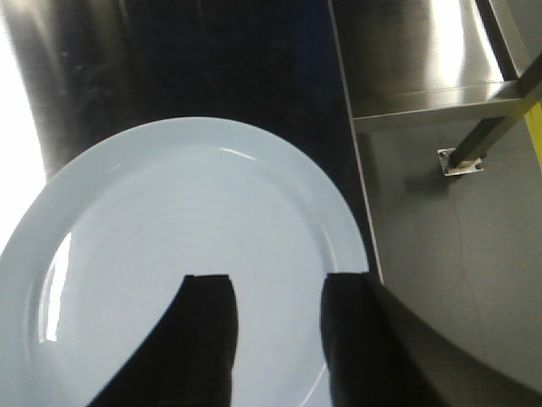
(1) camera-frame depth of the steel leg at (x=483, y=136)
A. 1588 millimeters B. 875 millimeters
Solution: B
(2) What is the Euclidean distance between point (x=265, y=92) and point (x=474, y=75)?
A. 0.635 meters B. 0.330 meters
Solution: A
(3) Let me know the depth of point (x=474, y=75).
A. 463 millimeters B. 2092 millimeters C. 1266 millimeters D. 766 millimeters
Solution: D
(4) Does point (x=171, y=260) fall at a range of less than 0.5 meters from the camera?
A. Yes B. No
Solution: A
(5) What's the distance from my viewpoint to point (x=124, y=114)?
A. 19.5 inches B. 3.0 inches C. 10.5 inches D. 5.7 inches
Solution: C
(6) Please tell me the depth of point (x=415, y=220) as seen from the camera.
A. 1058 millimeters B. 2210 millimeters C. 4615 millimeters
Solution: A
